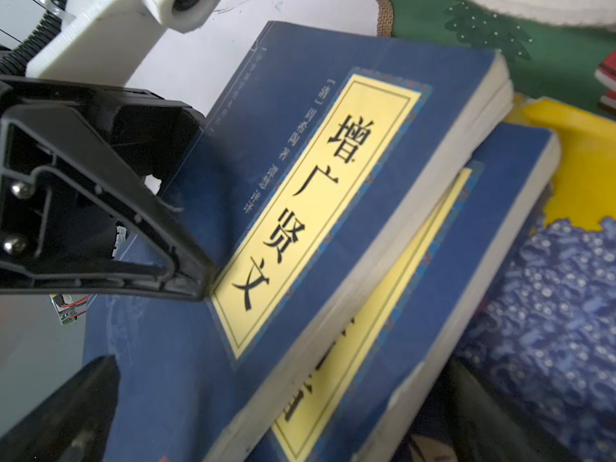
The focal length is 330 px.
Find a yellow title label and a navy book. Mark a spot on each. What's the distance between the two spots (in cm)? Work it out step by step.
Yellow title label: pixel (373, 106), depth ≈ 11.0 cm
Navy book: pixel (346, 127), depth ≈ 11.3 cm
Difference in the image plane ≈ 1.0 cm
Depth difference = 11.3 - 11.0 = 0.3 cm
Total distance = √(difference in the image plane² + depth difference²) = √(1.0² + 0.3²) = 1.0 cm
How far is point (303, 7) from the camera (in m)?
0.357
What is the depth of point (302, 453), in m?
0.090
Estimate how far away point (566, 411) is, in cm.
8.3
